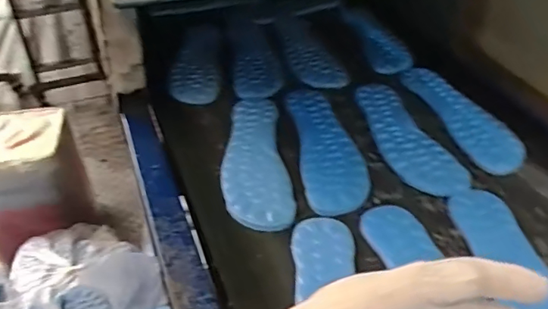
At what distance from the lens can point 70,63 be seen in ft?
6.164

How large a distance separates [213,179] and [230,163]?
3.2cm

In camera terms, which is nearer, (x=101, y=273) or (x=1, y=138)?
(x=101, y=273)

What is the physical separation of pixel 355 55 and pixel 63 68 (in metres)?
1.340

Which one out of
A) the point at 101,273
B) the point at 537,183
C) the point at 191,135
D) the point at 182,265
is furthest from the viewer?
the point at 101,273

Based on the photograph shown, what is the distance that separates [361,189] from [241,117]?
21.1 cm

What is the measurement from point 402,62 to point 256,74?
0.811 ft

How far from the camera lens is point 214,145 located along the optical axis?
0.693m

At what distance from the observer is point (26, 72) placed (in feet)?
6.162

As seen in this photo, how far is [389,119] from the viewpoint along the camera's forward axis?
737mm

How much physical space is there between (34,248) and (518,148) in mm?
1027

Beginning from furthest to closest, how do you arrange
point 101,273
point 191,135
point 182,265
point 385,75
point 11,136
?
point 11,136, point 101,273, point 385,75, point 191,135, point 182,265

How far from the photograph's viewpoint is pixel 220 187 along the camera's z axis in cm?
64.1

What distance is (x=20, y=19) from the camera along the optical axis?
1.755 meters

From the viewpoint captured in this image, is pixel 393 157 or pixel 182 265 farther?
pixel 393 157

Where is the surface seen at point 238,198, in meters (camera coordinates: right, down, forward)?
(-0.043, 0.052, 0.615)

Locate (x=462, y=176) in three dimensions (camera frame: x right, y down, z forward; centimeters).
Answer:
(23.4, 2.8, 64.6)

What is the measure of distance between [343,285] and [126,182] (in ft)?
4.656

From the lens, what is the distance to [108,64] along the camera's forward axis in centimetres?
69.0

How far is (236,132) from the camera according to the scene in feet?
2.350

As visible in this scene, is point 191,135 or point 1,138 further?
point 1,138

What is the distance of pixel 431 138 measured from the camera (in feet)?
2.310

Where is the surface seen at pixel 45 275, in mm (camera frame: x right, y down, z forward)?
(-505, 266, 1142)
